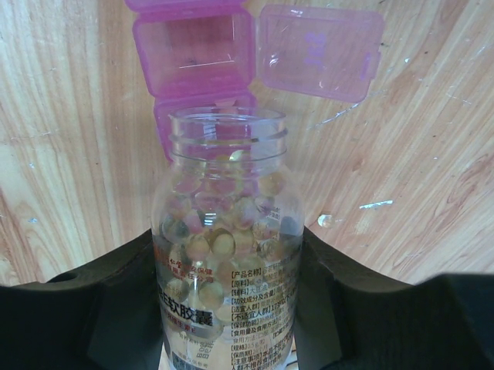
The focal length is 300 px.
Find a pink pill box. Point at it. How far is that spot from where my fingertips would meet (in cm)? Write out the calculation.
Where the fingertips would meet: pixel (231, 222), depth ≈ 14.9 cm
Pink pill box: pixel (203, 49), depth ≈ 11.9 cm
Ahead = object depth - fingertip depth = 11.9 - 14.9 = -3.0 cm
Right of the fingertips ≈ -1.0 cm
Down from the fingertips ≈ -7.3 cm
Straight-line distance = √(ahead² + right² + down²) = √((-3.0)² + (-1.0)² + (-7.3)²) = 8.0 cm
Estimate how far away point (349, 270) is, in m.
0.080
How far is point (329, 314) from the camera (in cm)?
6.8
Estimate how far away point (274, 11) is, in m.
0.117
